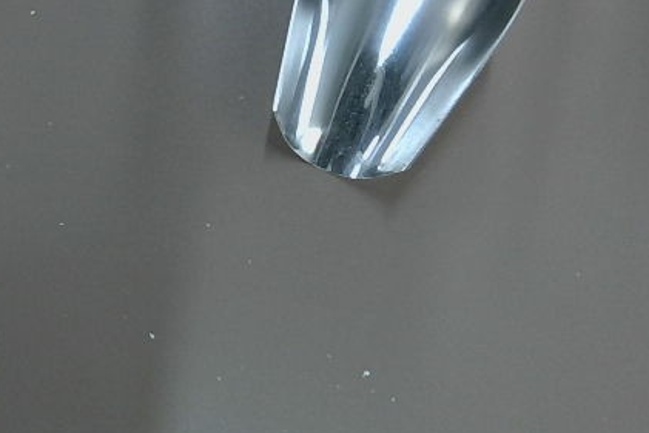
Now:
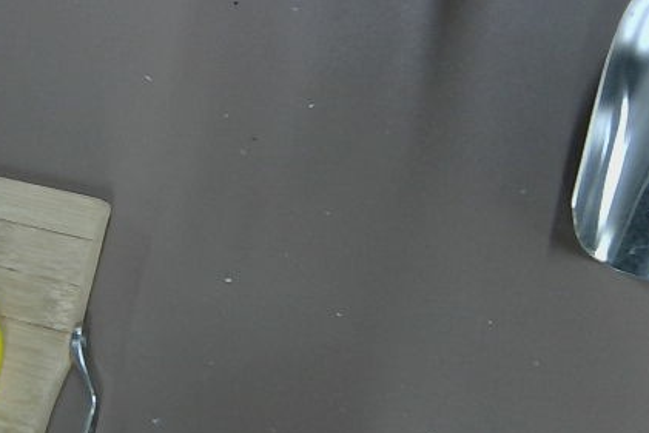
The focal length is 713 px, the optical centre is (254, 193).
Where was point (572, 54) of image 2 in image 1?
out of view
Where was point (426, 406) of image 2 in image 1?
[147, 307]
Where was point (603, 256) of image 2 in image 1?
[309, 155]
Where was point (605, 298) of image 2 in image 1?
[316, 197]
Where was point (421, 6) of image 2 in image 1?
out of view
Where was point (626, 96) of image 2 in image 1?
out of view
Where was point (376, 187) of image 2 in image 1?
[99, 95]
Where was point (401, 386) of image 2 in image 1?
[123, 290]
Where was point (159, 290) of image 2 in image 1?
out of view
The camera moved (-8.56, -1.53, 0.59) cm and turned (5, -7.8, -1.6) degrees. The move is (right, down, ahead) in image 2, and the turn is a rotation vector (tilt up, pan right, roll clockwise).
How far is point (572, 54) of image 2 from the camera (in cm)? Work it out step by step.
Same point in image 1: out of view, so can't triangulate
Depth: about 34.7 cm
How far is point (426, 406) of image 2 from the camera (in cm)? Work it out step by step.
Same point in image 1: (147, 307)
Lens distortion: small
With the camera's turn undone = (147, 307) rotated by (-5, 7.8, 1.6) degrees = (240, 369)
Shift in x = 240 - 426 = -186 px
Pixels from centre = 240 - 254 = -14 px
Depth = (focal length * move right - pixels from centre * move ahead) / shift = (713 * (-8.56) - (-14) * 0.59) / (-186) = (-6103.28 - (-8.26)) / (-186) = -6095.02 / (-186) = 32.8 cm
